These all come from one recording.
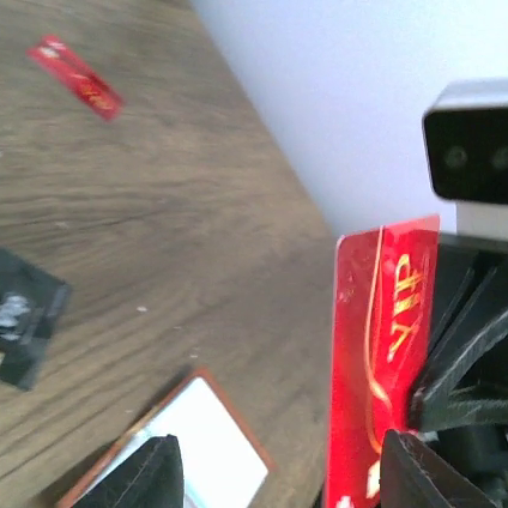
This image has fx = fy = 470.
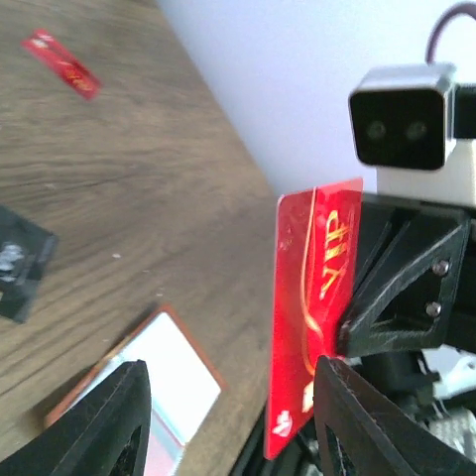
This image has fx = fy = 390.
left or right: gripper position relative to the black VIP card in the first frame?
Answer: right
